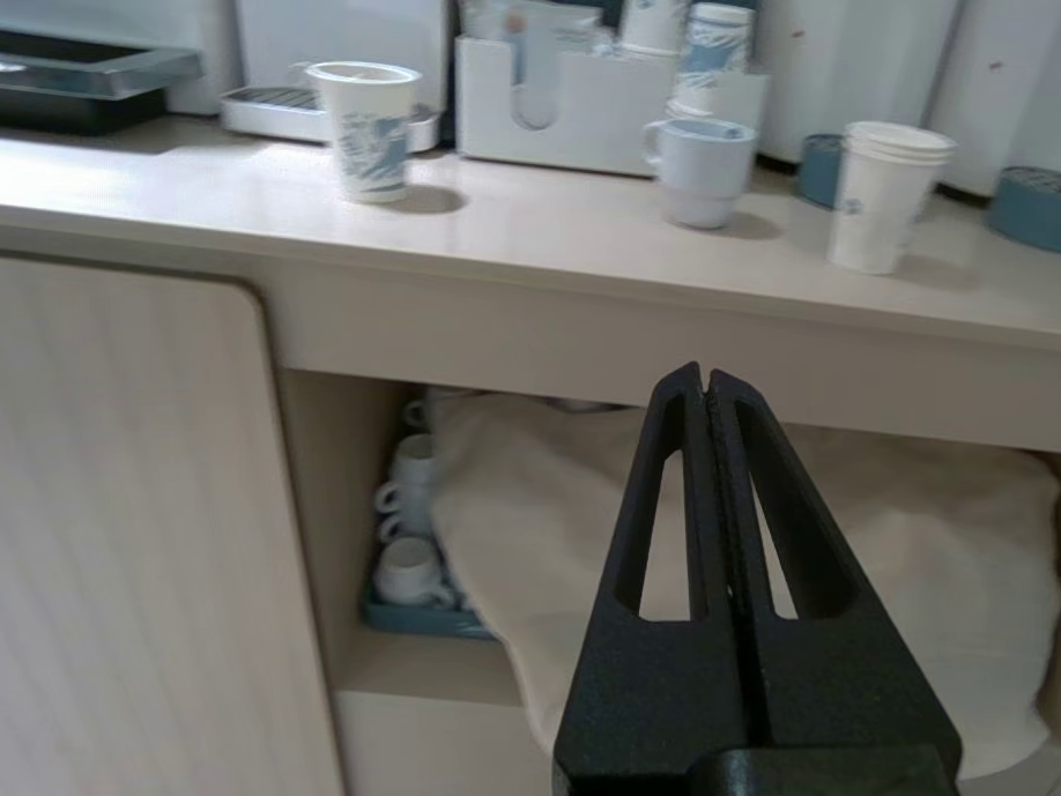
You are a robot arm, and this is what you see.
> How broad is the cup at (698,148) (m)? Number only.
0.074
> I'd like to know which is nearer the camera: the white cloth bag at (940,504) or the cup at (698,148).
cup
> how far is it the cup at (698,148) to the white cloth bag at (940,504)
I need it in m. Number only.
0.469
